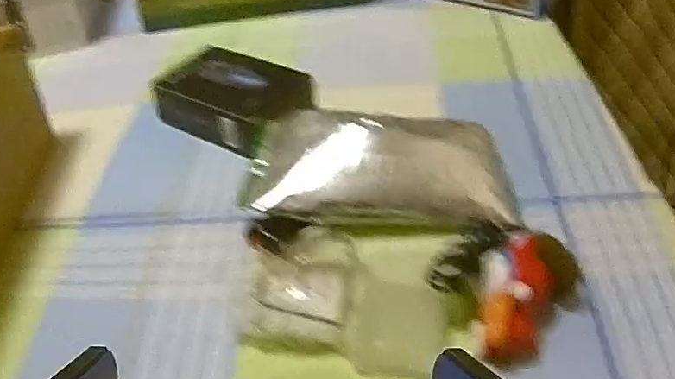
I'd like the distance from the camera to the silver foil pouch. 44.8 centimeters
Quick one: is the silver foil pouch under 20 centimeters wide? Write 1 for yes and 0 for no. 1
What is the true length of the silver foil pouch, not its size in pixels? 18.7 centimeters
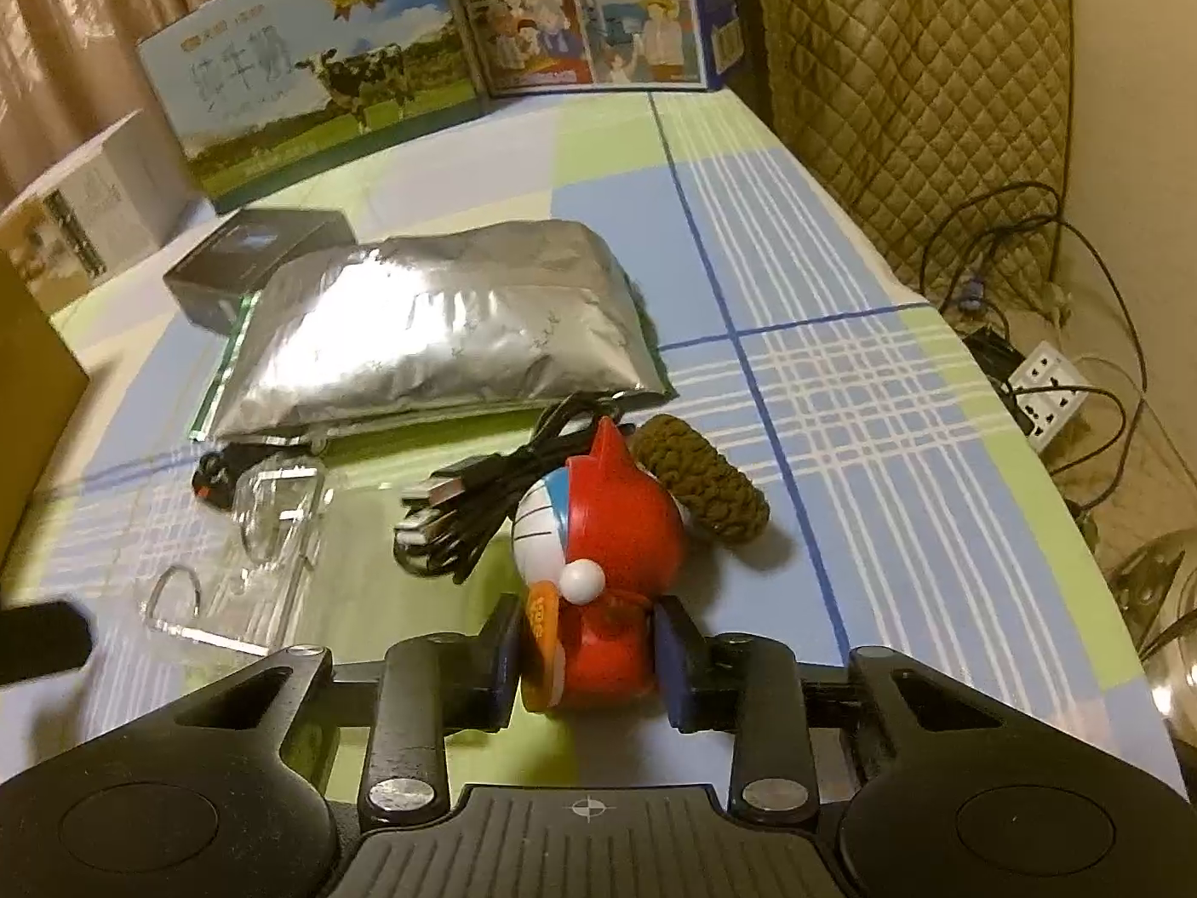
I'd like the distance from the camera to the silver foil pouch. 23.2 centimeters
Quick one: is the toy at (596, 529) under 2 centimeters wide? Write 1 for yes and 0 for no. 0
What is the true length of the toy at (596, 529), not its size in pixels? 5.8 centimeters
